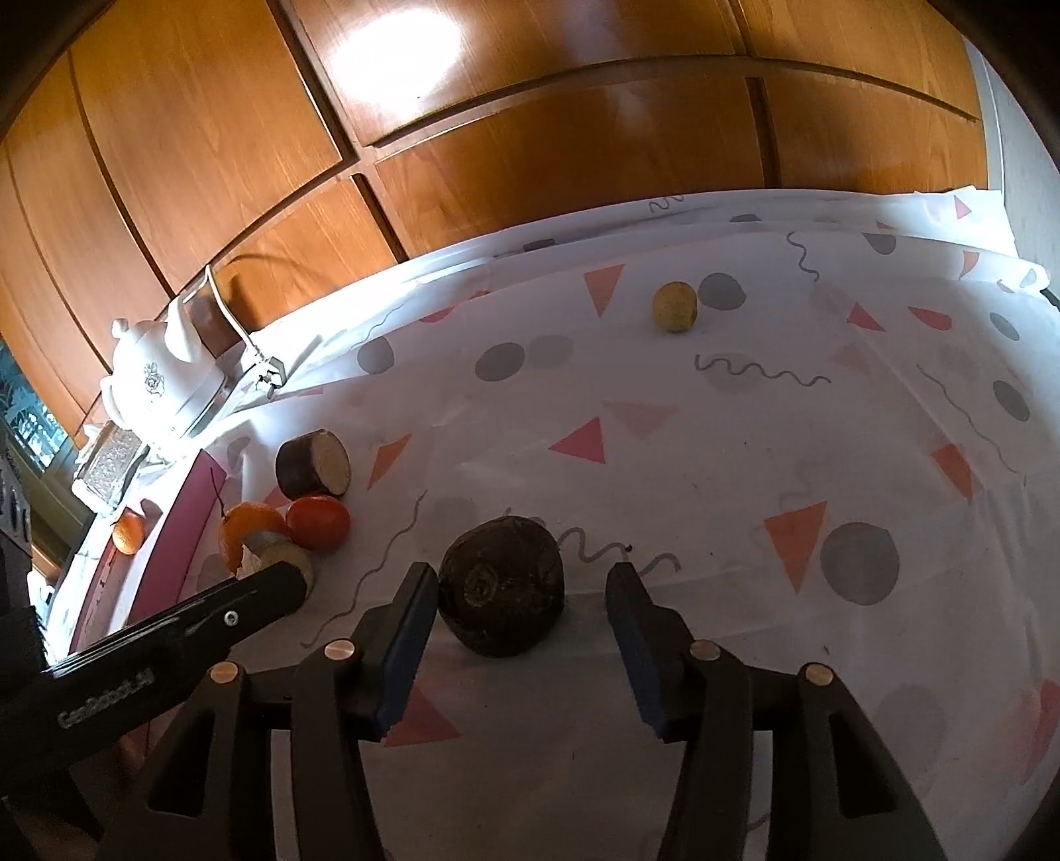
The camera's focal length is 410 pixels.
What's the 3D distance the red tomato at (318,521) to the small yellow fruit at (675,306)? 8.0 in.
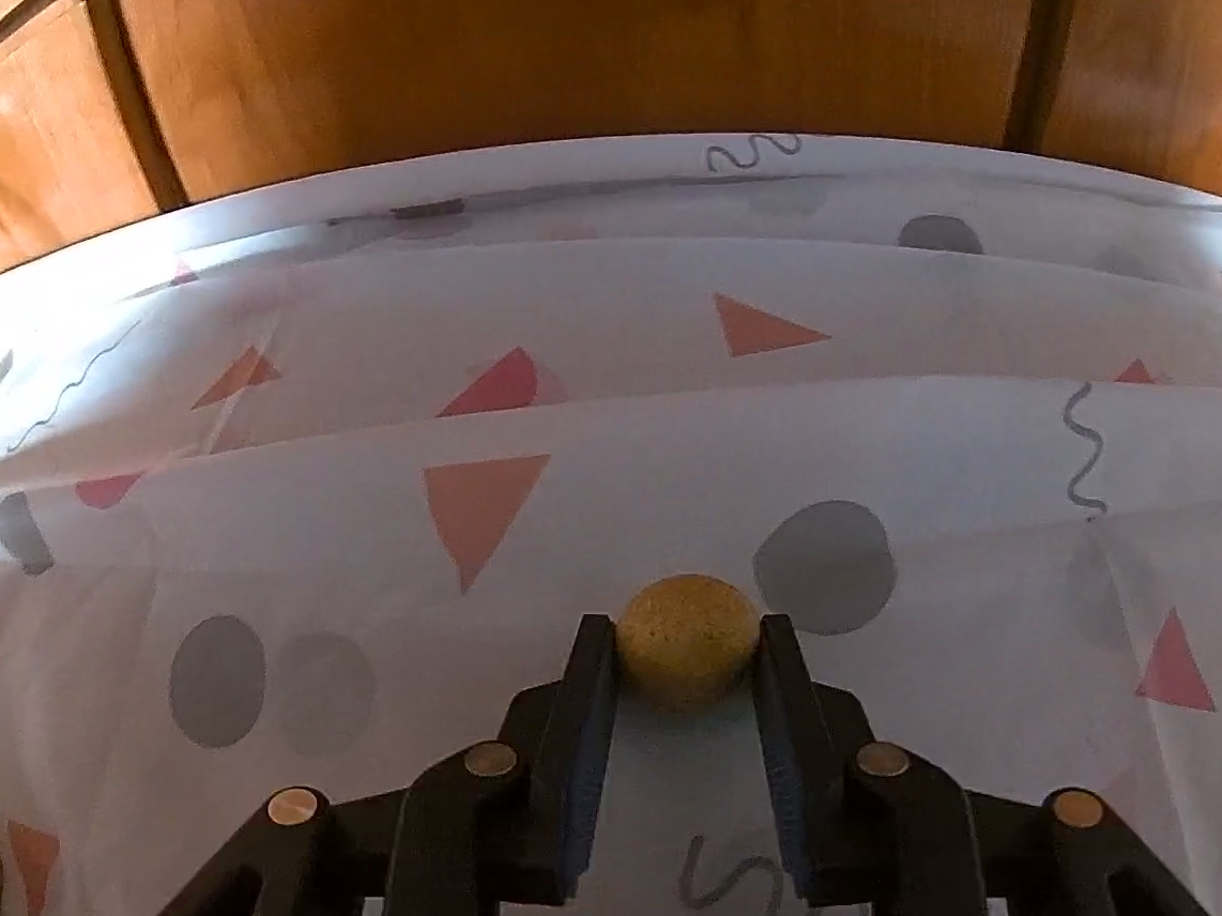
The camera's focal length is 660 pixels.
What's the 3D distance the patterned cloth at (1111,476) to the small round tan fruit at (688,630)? 4.2 in.
